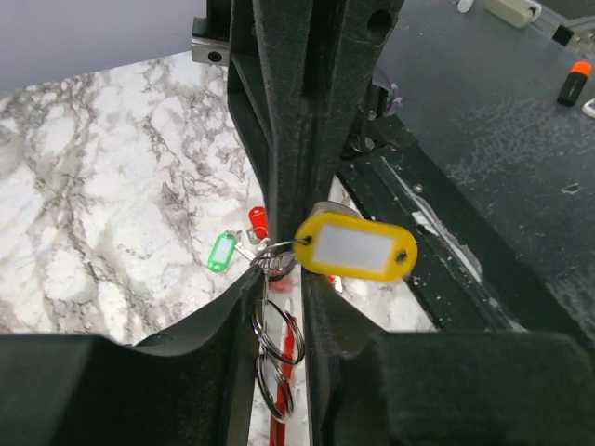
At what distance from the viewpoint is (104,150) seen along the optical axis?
0.498m

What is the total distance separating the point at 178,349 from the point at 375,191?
414mm

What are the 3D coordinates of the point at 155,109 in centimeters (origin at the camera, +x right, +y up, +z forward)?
(-22.0, 18.0, 54.8)

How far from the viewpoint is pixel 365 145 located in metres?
0.490

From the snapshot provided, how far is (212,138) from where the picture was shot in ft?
1.674

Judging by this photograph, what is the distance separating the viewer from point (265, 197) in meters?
0.143

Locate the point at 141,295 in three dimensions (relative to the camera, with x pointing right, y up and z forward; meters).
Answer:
(-0.165, -0.069, 0.376)

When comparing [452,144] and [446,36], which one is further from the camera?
[446,36]

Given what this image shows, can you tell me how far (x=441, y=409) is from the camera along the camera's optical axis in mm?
30

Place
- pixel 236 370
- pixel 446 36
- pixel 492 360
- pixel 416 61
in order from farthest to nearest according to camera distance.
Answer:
pixel 446 36 → pixel 416 61 → pixel 236 370 → pixel 492 360

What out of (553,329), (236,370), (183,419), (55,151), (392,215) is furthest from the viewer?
(55,151)

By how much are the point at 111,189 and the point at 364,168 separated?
0.326 meters

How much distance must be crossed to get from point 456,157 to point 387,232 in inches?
16.20

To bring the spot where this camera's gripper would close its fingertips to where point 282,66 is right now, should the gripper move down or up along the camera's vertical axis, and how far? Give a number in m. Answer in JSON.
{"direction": "up", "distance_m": 0.066}

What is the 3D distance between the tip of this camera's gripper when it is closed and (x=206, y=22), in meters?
0.110

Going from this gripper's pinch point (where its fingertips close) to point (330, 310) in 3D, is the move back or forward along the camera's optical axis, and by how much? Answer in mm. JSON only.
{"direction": "back", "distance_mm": 55}

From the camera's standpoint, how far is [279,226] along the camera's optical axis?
0.125m

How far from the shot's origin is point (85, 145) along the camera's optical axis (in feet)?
1.648

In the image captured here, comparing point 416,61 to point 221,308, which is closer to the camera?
point 221,308

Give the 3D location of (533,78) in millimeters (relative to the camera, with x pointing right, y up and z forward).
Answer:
(382, 246, 593)

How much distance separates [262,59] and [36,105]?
0.609 meters

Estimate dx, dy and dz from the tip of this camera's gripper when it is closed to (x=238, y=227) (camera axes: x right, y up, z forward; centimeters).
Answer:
(-6.5, 1.9, 27.6)

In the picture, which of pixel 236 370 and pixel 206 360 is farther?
pixel 236 370

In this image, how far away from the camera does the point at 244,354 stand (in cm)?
10.5

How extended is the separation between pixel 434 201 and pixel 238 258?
9.68 inches

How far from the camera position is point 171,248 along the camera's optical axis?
0.409m
